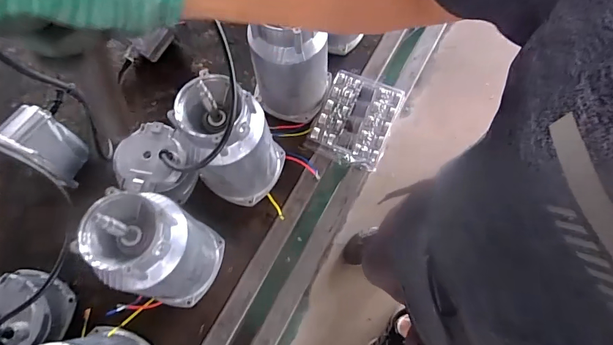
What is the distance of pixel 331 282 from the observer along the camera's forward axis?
54.55 inches

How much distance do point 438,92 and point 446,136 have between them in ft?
0.65

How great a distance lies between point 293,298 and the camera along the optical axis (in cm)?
59.0

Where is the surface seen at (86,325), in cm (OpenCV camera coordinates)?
(-33.9, 23.6, 58.7)

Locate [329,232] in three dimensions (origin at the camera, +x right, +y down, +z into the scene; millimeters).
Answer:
(38, 101, 639)

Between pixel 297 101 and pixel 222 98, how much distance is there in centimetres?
17.6

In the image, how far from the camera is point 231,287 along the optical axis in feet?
2.02

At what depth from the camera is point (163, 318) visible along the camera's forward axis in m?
0.59

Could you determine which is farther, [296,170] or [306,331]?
[306,331]

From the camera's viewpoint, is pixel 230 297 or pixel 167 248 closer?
pixel 167 248

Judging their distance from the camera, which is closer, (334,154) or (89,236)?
(89,236)

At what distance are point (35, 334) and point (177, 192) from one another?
0.28 m

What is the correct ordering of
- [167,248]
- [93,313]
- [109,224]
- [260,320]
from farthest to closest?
[260,320], [93,313], [167,248], [109,224]

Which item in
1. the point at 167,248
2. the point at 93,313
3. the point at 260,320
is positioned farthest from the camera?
the point at 260,320

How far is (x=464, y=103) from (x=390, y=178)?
525 millimetres

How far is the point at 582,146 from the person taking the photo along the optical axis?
0.675 feet

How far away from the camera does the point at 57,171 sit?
1.965ft

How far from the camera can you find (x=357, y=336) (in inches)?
52.76

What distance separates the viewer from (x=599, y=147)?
0.20 meters

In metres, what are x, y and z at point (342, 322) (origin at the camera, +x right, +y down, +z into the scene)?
(0.129, 0.534, 1.355)

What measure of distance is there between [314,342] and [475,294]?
1.10m

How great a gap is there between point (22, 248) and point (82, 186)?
137 mm

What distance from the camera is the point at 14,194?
0.66 meters
